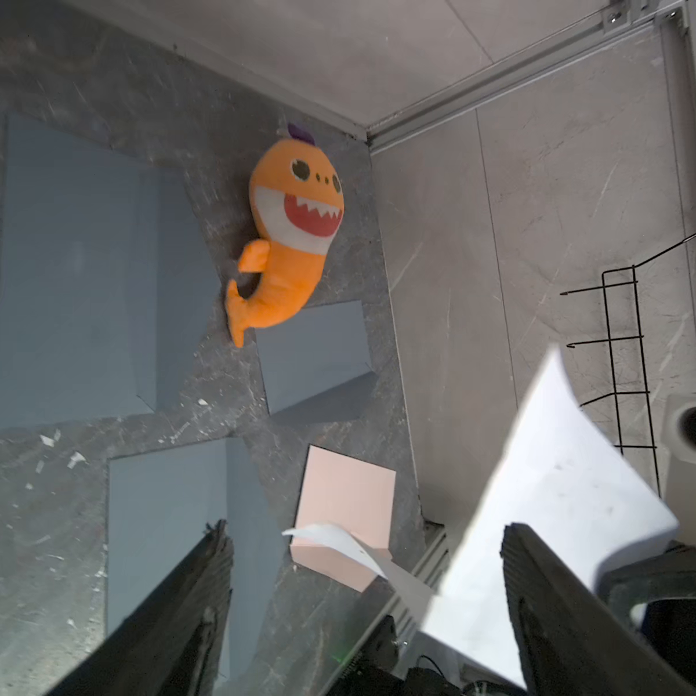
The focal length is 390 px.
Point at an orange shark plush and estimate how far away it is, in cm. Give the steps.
Pixel: (294, 182)
Edges: (269, 326), (309, 135)
Size in pixels = √((309 - 269)² + (326 - 135)²) = 195 px
True size ≈ 21.0 cm
Depth = focal length · true size / size in pixels = 390 · 21.0 / 195 = 42.0 cm
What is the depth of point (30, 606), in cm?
27.2
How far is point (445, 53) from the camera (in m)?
0.557
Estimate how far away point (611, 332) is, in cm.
58.8
